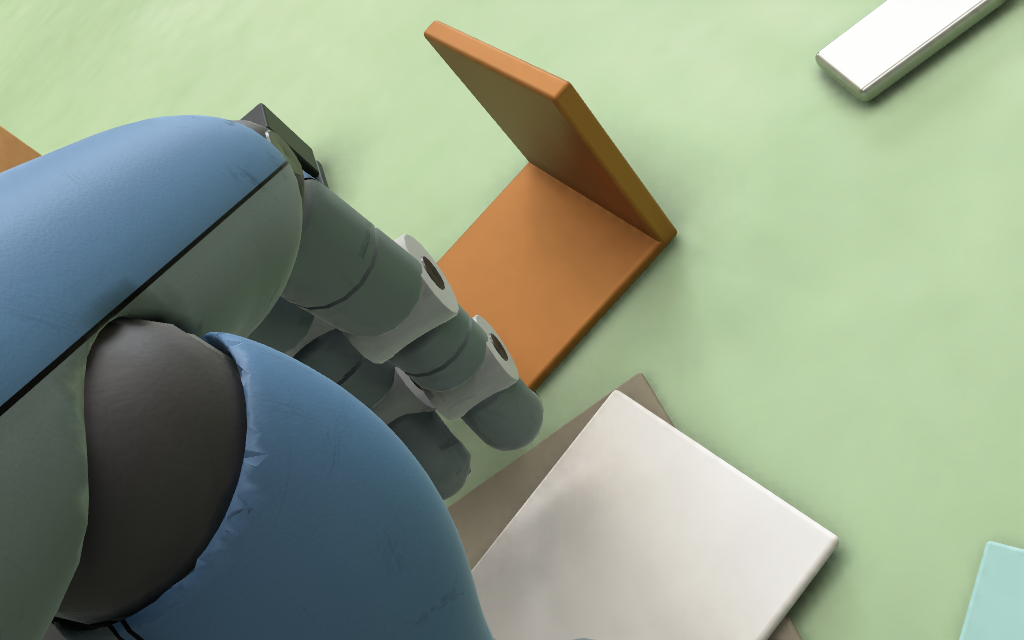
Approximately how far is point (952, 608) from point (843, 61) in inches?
8.26

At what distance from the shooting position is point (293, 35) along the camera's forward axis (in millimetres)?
673

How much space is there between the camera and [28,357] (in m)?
0.098

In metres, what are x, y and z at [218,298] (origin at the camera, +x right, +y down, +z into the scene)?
(-0.045, -0.003, 0.142)

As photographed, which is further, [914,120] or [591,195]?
[591,195]

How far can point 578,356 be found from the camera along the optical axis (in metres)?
0.367

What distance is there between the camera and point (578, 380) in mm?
360

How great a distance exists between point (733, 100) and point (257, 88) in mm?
390

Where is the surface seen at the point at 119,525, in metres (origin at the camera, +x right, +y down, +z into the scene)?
(-0.044, 0.023, 0.105)

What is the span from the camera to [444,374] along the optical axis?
273 mm

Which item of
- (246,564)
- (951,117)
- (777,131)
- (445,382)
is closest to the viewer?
(246,564)

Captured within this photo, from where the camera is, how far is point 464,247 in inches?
17.03

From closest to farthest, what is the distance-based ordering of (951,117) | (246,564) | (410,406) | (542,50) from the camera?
(246,564)
(410,406)
(951,117)
(542,50)

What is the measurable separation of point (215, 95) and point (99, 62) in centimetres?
26.8

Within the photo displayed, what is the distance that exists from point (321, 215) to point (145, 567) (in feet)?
0.366

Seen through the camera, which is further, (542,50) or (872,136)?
(542,50)

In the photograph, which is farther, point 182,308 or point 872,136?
point 872,136

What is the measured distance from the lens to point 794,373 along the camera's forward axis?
31.1 cm

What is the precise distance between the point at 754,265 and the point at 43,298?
0.278 metres

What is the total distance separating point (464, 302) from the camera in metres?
0.412

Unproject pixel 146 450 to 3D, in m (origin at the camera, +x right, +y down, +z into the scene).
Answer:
(-0.042, 0.015, 0.106)

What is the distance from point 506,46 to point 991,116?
0.267 meters

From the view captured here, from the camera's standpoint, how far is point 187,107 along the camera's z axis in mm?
712
